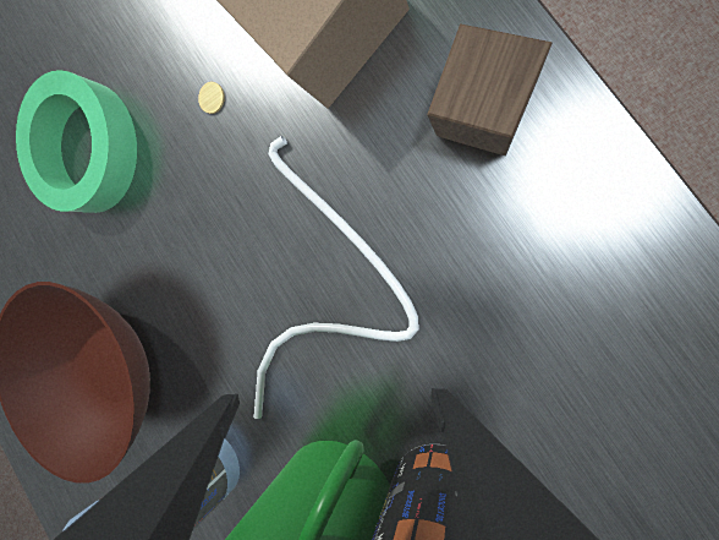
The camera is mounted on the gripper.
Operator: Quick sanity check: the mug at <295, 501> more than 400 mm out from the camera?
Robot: No.
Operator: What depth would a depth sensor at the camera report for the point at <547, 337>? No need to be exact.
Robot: The depth of the point at <547, 337> is 204 mm.
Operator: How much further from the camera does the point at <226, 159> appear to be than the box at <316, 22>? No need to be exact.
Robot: The depth gap between the box at <316, 22> and the farther point at <226, 159> is 90 mm.
